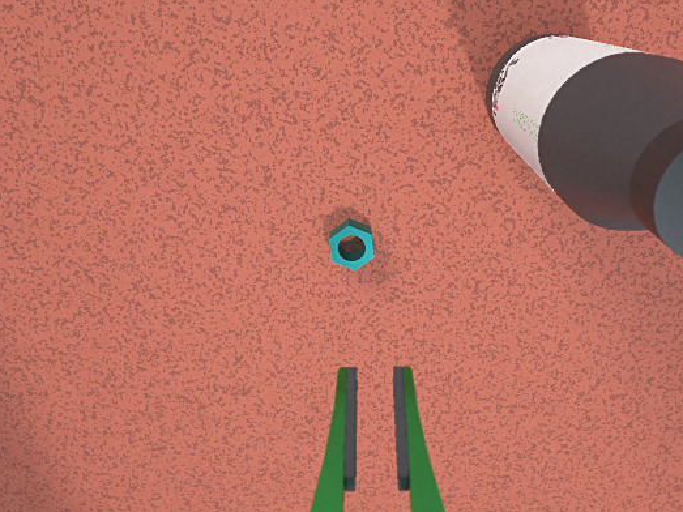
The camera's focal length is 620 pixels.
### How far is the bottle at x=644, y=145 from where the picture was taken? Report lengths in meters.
Depth: 0.139m.

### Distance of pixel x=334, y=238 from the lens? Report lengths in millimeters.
278mm from the camera.

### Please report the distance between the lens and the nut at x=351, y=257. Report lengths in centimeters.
28.5cm or so.

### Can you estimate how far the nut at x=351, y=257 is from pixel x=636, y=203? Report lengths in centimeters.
About 16.2cm, straight-line.

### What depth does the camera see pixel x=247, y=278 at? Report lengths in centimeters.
It's about 29.9cm away.

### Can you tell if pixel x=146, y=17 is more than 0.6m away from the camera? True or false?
False

